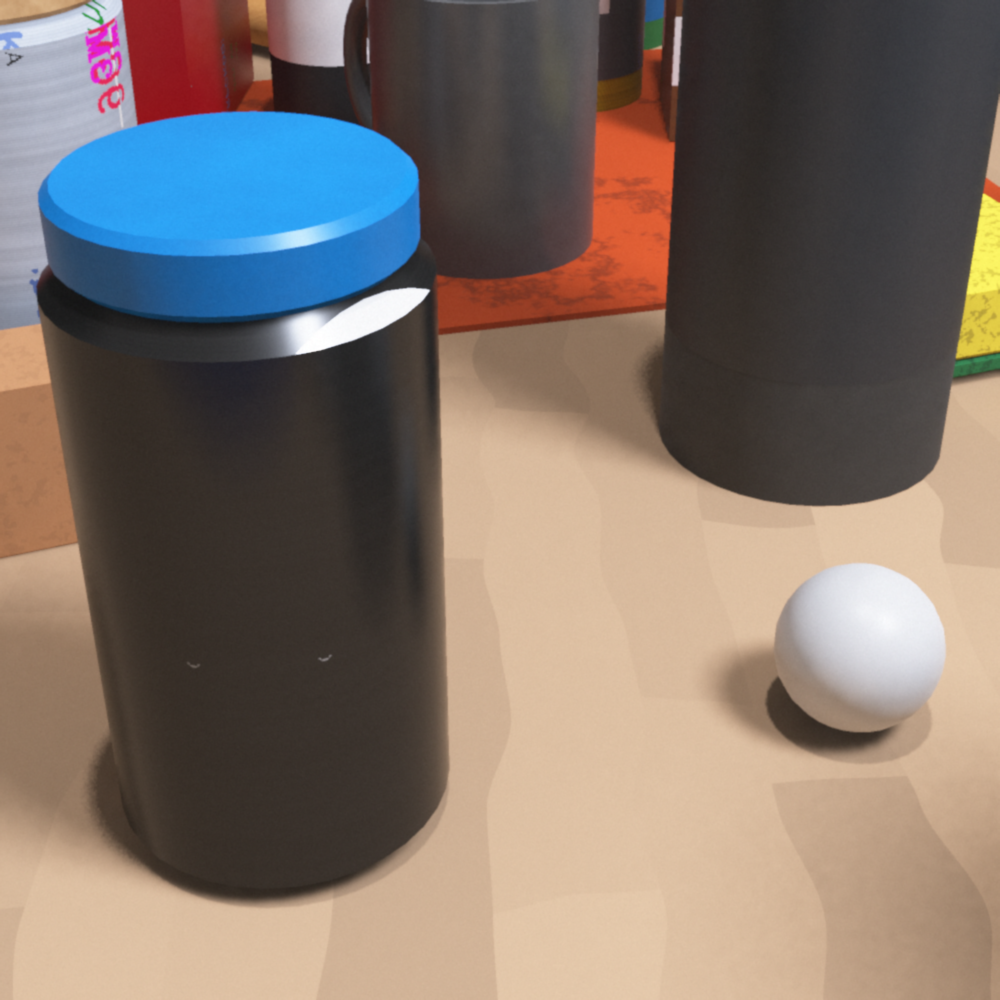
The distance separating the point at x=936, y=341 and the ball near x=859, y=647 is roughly 13 cm.
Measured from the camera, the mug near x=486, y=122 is 57 cm away.
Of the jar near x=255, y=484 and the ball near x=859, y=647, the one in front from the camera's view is the jar.
